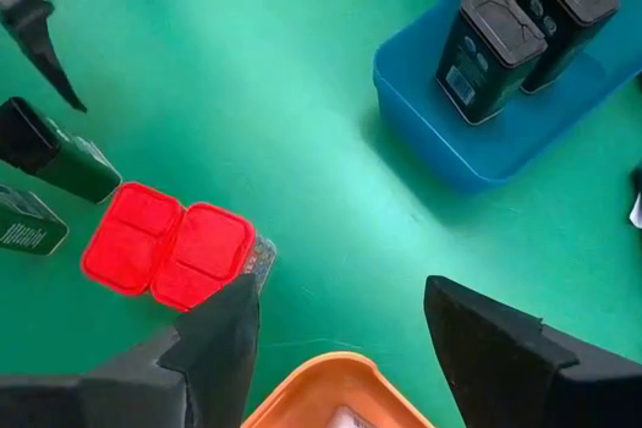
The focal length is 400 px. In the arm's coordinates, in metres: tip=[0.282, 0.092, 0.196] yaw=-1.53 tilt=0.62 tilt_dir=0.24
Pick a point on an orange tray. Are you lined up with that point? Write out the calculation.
Orange tray: at (338, 398)
Going straight down, the gripper lands at: (358, 310)
Offset right in the picture ≈ -0.017 m
Offset up in the picture ≈ -0.061 m
Picture right, in the arm's axes = (cos(yaw), sin(yaw)) = (cos(-1.53), sin(-1.53)) = (0.041, -0.999)
Picture up, in the arm's axes = (-sin(yaw), cos(yaw)) = (0.999, 0.041)
Move = offset right · picture right + offset up · picture up = -0.017 · (0.041, -0.999) + (-0.061) · (0.999, 0.041) = (-0.062, 0.014) m
Goal = tip + move = (0.282, 0.092) + (-0.062, 0.014) = (0.220, 0.106) m
Distance to move = √((-0.062)² + 0.014²) = 0.064 m
Lined up (within 0.02 m)? 0.064 ≥ 0.02, so no
